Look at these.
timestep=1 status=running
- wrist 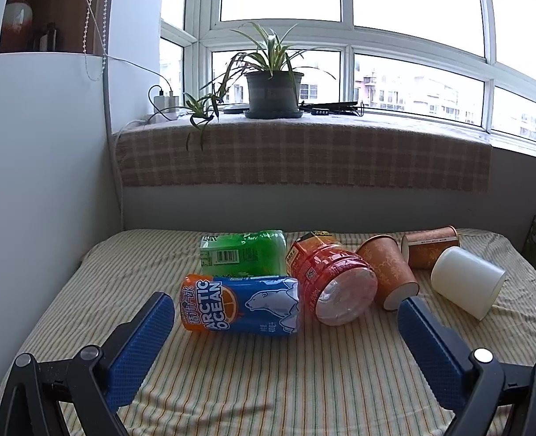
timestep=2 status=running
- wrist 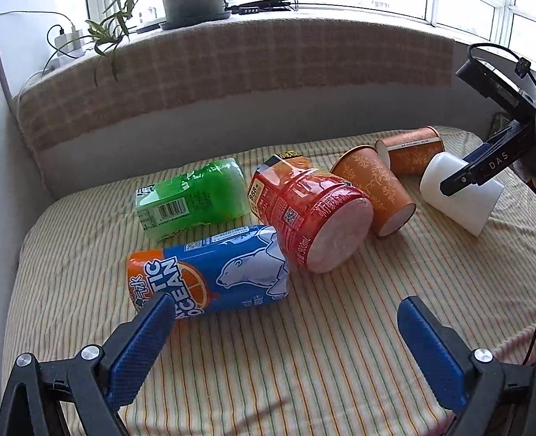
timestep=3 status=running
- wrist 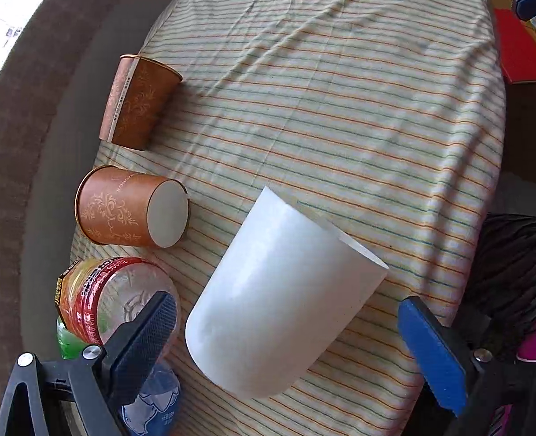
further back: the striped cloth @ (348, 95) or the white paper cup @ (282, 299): the striped cloth
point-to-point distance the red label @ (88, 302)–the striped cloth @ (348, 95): 22.4 cm
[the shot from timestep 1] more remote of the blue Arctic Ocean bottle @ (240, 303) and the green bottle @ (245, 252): the green bottle
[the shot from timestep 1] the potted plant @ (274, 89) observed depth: 57.7 cm
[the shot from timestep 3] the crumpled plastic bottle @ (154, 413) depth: 15.3 cm
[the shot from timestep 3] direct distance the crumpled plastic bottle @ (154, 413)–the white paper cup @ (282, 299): 15.9 cm
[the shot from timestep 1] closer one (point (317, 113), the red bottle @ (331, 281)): the red bottle @ (331, 281)
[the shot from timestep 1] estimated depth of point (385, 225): 58.6 cm
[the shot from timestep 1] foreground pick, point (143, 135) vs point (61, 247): point (61, 247)
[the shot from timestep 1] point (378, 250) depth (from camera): 32.3 cm
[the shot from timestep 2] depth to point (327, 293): 23.3 cm
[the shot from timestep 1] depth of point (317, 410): 19.4 cm
